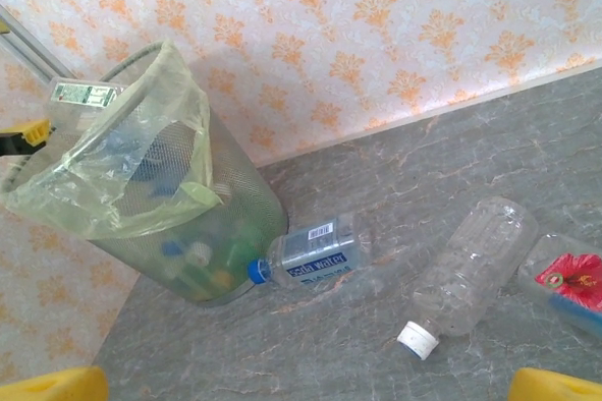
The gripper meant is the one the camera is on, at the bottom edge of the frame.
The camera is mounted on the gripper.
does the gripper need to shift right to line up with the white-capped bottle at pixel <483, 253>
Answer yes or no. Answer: Yes.
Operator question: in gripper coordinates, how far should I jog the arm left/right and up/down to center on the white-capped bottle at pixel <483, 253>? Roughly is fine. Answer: Aligning the claw with the white-capped bottle at pixel <483, 253> in the gripper's own frame takes 0.15 meters right and 0.09 meters down.
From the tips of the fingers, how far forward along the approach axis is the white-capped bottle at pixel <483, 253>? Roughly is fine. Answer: 0.24 meters ahead.
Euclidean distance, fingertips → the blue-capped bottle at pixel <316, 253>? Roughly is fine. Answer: Around 0.37 meters to the blue-capped bottle at pixel <316, 253>.
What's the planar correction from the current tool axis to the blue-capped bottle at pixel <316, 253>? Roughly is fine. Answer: The in-plane displacement from the gripper axis to the blue-capped bottle at pixel <316, 253> amounts to 0.01 meters right and 0.14 meters down.
